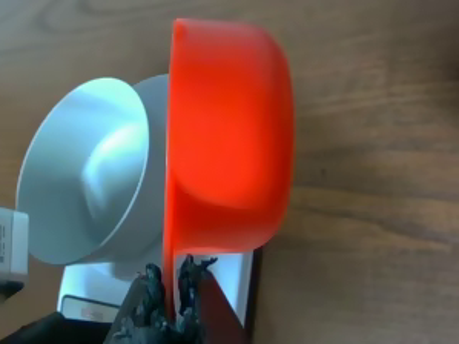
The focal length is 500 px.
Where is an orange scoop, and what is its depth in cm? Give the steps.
Position in the image: (231, 99)
Edges: (167, 163), (290, 168)
Size in the image = sqrt((290 - 167)**2 + (168 - 163)**2) = 123 px
Real size ~ 2.4 cm
Depth = focal length * real size / size in the image = 500 * 2.4 / 123 = 9.8 cm
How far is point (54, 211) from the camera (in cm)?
33.8
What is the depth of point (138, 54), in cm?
44.6
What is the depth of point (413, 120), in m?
0.263
